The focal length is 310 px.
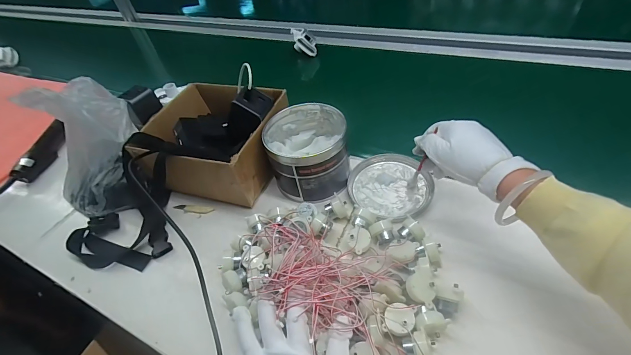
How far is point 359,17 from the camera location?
8.504 ft

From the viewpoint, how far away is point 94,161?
1.710 feet

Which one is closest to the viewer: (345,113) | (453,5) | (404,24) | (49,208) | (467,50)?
(49,208)

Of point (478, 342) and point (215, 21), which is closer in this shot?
point (478, 342)

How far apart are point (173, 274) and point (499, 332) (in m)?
0.42

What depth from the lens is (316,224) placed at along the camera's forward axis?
1.446ft

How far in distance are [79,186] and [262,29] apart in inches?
25.39

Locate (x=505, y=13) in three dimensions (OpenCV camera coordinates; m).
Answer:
(1.224, -1.055, 2.026)

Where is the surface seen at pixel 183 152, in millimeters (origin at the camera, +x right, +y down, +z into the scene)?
(-190, -36, 452)

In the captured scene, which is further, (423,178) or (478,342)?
(423,178)

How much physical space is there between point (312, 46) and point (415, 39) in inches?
10.59

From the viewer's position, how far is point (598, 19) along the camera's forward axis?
1.10 meters

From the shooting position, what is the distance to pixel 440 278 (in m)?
0.39

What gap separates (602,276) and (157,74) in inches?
63.28

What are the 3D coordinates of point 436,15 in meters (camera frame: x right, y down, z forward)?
(0.882, -1.178, 2.291)

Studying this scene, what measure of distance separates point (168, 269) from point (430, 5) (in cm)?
248.3

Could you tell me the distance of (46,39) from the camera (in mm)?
1161

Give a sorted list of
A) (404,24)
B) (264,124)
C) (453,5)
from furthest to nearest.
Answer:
(404,24) → (453,5) → (264,124)

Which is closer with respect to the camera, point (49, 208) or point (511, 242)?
point (511, 242)

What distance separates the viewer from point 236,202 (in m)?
0.51

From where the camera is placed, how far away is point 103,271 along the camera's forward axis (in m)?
0.47

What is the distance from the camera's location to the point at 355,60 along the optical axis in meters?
0.99

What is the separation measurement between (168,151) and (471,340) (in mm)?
453
